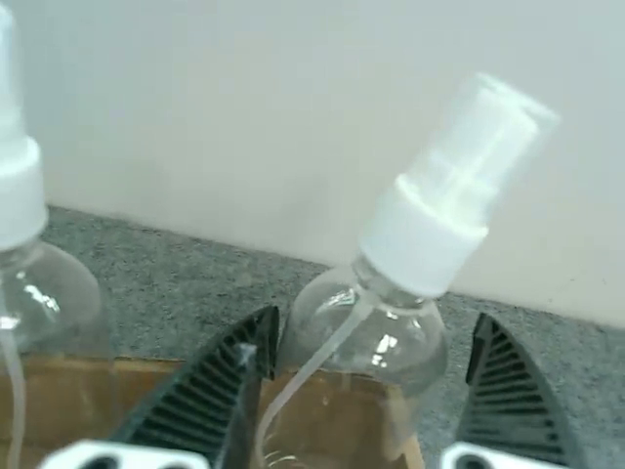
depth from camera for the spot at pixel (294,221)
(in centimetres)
27.2 cm from the camera.
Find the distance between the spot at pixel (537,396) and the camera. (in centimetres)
Somewhere near 8.9 cm.
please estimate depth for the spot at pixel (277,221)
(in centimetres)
Its depth is about 27.4 cm.
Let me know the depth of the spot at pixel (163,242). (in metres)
It's 0.275 m away.
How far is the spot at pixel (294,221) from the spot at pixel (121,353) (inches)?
Close to 4.7 in.
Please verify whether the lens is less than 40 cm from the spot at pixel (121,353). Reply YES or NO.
YES
